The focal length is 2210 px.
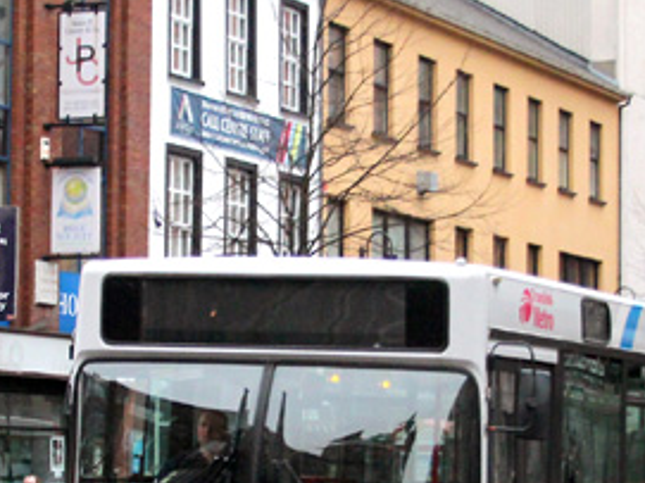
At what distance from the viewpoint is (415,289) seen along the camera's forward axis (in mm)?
12061

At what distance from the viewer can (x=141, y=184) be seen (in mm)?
35193

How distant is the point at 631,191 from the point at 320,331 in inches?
1715

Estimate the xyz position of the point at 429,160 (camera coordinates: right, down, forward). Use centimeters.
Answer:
(215, -162, 4448)

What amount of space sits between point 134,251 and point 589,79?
784 inches

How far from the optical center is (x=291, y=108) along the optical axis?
39981 mm

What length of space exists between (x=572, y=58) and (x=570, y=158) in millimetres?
3246

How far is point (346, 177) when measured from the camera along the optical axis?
41568 mm

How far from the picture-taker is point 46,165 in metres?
33.3

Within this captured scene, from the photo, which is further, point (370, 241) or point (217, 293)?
point (370, 241)

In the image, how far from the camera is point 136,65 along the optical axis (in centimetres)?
3522

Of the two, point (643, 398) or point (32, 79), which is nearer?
point (643, 398)

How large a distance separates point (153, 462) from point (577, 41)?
43.9 metres

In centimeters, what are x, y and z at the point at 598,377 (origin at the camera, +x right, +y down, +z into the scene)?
(173, 85, 1382)

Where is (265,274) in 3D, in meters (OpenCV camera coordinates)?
(-0.31, 0.18, 12.28)

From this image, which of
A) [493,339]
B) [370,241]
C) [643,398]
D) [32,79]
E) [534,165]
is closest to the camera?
[493,339]

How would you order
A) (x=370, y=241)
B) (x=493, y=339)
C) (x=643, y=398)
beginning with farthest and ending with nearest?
(x=370, y=241)
(x=643, y=398)
(x=493, y=339)

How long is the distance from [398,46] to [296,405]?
32.0 metres

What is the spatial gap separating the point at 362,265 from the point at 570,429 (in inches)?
76.3

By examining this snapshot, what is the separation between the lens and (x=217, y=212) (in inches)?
1468

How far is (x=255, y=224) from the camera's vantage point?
35.4 m

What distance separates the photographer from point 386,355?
39.2 ft

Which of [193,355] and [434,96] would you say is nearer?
[193,355]
